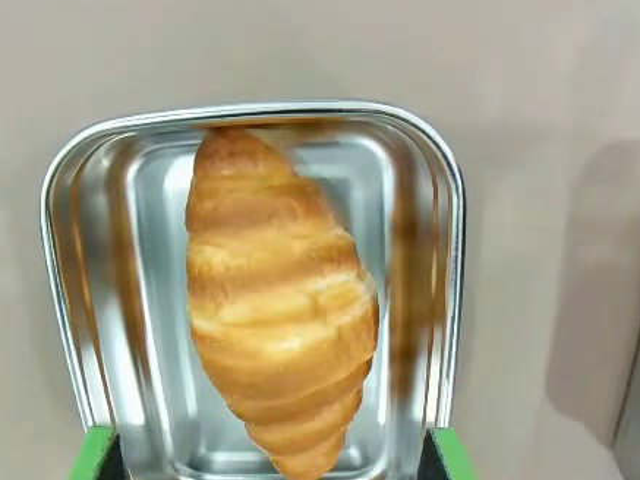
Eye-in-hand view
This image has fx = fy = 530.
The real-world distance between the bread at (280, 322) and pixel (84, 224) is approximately 7cm.
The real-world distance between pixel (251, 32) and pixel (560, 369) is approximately 20cm.
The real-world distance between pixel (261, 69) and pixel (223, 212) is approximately 6cm.
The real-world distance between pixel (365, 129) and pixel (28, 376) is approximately 19cm.
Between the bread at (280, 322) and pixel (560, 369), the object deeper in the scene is pixel (560, 369).
